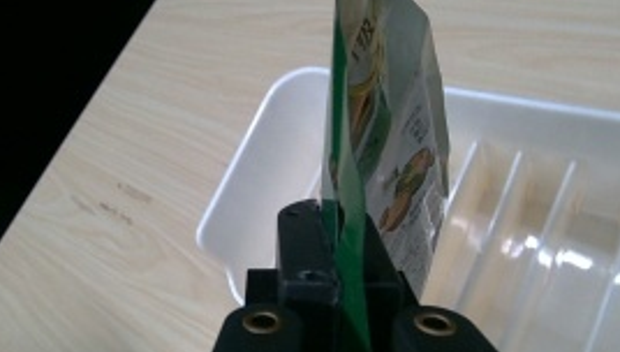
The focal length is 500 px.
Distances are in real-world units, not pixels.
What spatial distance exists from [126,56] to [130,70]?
0.087 feet

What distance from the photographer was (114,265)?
16.65 inches

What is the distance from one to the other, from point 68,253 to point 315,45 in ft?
0.975

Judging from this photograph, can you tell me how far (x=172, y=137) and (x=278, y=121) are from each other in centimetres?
18.8

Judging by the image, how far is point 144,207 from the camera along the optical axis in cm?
43.9

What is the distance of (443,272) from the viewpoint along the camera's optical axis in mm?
311

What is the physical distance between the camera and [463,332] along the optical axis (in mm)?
70

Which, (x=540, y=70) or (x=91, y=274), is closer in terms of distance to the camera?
(x=540, y=70)

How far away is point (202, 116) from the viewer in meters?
0.458

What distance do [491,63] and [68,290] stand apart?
0.395 meters

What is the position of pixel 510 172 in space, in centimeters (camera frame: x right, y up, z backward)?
(10.2, 0.2, -26.9)

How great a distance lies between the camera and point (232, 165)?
29.4 cm

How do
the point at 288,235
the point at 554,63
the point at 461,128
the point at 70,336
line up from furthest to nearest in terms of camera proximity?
1. the point at 70,336
2. the point at 554,63
3. the point at 461,128
4. the point at 288,235

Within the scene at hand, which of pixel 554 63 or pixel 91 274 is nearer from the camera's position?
pixel 554 63

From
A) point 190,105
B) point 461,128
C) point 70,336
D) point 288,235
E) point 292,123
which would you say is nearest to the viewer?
point 288,235

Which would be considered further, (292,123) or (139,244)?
(139,244)

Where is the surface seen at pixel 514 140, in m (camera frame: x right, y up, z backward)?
(0.103, 0.018, -0.265)

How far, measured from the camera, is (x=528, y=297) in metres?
0.286

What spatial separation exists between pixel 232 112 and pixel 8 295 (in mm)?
285

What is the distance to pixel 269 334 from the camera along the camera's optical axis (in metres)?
0.068

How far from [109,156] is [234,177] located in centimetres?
24.9

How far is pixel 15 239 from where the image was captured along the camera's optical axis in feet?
1.616

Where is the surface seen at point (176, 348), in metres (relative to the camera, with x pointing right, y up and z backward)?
(-0.100, -0.129, -0.363)
